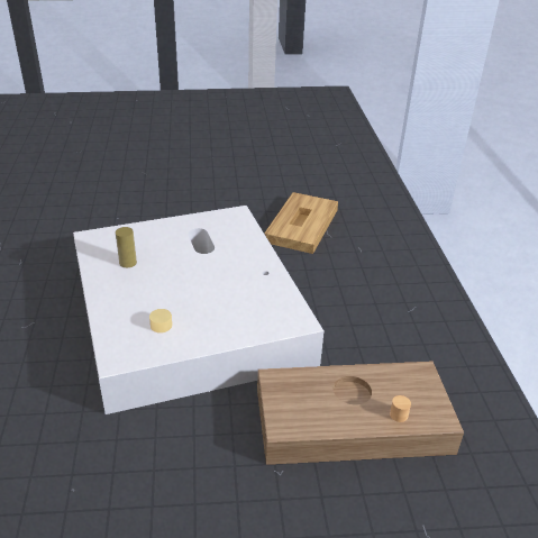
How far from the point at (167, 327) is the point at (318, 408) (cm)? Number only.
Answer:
11.2
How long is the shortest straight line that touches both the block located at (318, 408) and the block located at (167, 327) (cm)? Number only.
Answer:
0.9
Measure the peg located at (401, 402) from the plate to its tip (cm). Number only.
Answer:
1.1
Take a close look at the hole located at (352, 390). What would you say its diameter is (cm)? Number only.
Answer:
2.4
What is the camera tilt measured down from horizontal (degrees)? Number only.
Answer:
36
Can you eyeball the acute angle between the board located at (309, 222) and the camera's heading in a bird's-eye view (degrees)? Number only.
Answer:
19
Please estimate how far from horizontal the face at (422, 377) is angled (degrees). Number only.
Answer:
0
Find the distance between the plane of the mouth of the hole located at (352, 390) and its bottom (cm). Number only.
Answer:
0.5
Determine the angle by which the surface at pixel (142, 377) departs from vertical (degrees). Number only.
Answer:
0
